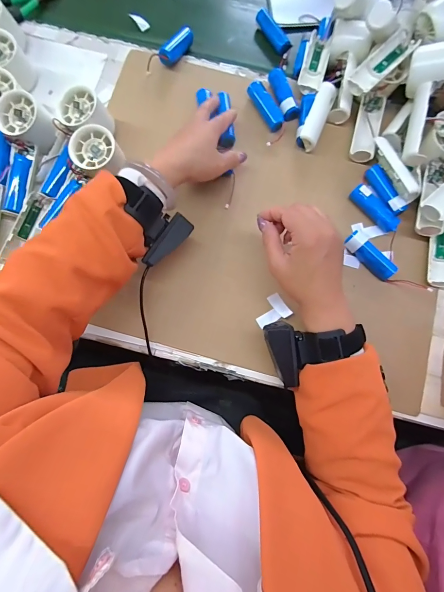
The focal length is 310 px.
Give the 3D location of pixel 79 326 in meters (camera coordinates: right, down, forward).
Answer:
(-0.148, 0.032, 0.320)

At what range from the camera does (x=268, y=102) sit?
427 mm

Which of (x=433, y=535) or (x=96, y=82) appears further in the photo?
(x=96, y=82)

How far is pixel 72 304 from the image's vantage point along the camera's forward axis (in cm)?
28.7

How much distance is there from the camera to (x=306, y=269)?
0.31 metres

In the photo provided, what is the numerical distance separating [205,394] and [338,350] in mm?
213

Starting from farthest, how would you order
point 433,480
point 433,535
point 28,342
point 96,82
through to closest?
point 96,82
point 433,480
point 433,535
point 28,342

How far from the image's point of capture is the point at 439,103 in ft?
1.40

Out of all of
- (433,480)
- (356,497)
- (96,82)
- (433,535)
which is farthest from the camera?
(96,82)

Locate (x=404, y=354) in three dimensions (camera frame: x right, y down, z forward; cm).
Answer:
(22.8, 7.2, 38.4)

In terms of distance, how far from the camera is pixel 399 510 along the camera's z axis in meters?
0.30

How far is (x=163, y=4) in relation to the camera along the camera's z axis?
0.51m

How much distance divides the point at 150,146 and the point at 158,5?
270 millimetres

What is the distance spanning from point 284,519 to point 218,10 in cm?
69.3

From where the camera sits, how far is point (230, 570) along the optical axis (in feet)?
0.70

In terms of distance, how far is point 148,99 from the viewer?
454 millimetres

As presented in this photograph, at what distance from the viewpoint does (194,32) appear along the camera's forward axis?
495mm

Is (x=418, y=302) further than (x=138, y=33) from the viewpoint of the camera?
No

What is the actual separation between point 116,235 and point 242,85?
1.082 ft

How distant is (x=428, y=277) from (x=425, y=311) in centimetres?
4.4

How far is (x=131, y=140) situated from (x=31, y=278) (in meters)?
0.28

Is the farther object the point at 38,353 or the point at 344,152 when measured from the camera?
the point at 344,152

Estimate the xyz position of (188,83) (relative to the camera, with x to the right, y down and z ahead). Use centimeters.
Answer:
(-5.0, -31.8, 46.2)
